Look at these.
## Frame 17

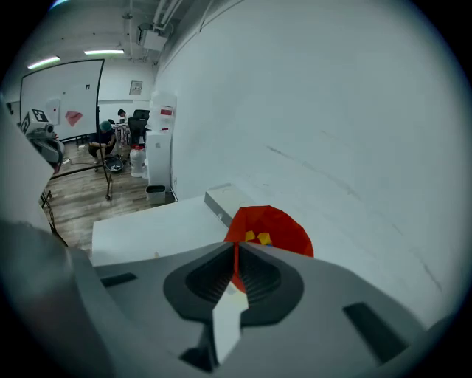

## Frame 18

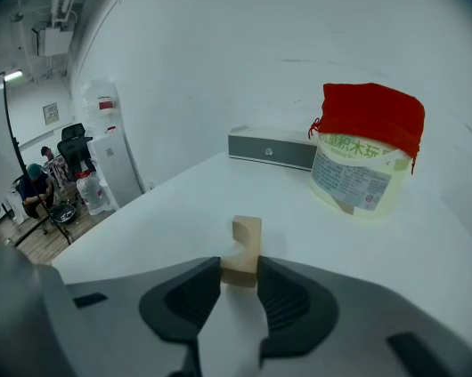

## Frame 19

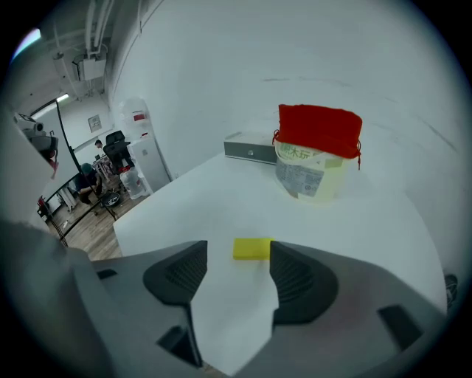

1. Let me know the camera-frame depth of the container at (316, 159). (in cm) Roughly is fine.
Approx. 16cm.
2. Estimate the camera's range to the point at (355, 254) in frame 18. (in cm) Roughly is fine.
Approx. 12cm.
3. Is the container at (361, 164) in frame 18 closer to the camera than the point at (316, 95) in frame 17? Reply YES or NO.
YES.
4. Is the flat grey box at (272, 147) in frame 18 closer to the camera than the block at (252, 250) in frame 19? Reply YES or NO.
NO.
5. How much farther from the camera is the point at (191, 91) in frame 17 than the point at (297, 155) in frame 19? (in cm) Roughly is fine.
53cm.
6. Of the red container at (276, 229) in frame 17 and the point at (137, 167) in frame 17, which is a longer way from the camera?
The point at (137, 167) in frame 17.
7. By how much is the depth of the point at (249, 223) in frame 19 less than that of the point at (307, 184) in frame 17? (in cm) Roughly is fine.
11cm.
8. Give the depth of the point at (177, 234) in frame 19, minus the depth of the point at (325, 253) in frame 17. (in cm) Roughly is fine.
-10cm.
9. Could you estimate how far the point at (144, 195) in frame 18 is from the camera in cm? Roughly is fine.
Approx. 23cm.
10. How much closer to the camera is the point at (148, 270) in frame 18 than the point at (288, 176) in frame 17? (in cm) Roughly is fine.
23cm.
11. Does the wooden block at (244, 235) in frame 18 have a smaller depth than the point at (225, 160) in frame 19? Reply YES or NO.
YES.
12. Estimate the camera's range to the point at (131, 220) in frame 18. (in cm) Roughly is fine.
Approx. 17cm.
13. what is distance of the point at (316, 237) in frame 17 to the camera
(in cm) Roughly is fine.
Approx. 30cm.
